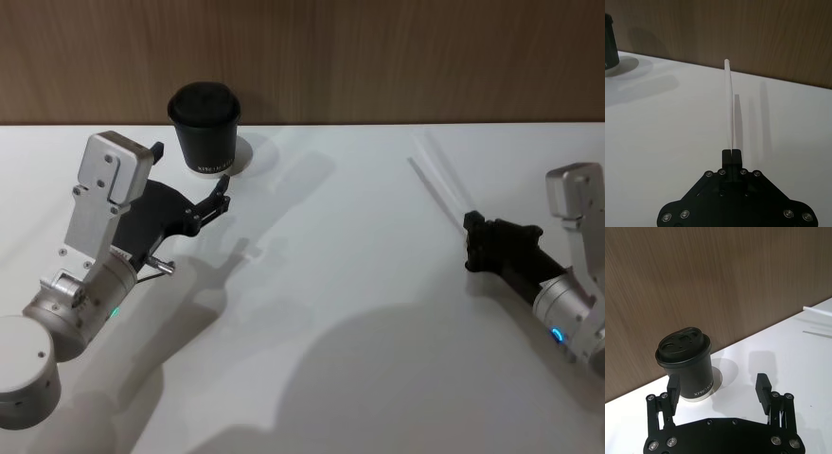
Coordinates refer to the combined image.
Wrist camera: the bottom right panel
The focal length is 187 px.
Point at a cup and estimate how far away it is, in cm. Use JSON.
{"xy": [686, 364], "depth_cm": 26.1}
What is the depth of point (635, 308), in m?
0.324
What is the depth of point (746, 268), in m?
0.391
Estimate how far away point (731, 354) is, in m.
0.412
